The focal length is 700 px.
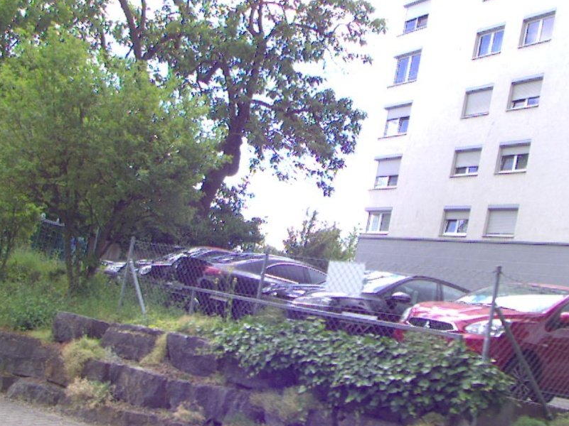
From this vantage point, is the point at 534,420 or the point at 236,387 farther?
the point at 236,387

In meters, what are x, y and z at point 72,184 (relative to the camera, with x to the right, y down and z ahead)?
(-3.19, -0.39, 10.66)

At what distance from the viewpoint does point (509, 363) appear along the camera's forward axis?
720 cm

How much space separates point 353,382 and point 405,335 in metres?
1.63

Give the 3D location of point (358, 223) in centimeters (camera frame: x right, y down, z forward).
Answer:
(472, 67, 4499)

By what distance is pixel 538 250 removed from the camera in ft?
93.9

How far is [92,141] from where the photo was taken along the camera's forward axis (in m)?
11.3

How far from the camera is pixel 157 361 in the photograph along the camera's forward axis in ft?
25.0

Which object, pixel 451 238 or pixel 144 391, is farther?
pixel 451 238

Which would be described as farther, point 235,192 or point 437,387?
point 235,192

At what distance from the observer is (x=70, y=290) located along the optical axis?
11.5m

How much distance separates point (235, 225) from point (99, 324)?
16.4m

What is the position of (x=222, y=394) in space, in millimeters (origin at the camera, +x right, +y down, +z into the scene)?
(-627, 1757, 6897)

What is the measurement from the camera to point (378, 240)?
121ft

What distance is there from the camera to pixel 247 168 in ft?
109

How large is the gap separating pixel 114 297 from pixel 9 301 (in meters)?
1.60

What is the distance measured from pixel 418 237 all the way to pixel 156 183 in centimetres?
2477

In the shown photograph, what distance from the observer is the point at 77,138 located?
10.6m

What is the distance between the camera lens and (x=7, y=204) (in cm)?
1154

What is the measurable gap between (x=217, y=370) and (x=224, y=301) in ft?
7.20

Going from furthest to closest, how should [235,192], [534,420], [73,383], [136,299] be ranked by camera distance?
1. [235,192]
2. [136,299]
3. [73,383]
4. [534,420]

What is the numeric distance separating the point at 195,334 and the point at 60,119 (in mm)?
4150

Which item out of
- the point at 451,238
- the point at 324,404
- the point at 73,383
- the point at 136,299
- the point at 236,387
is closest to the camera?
the point at 324,404
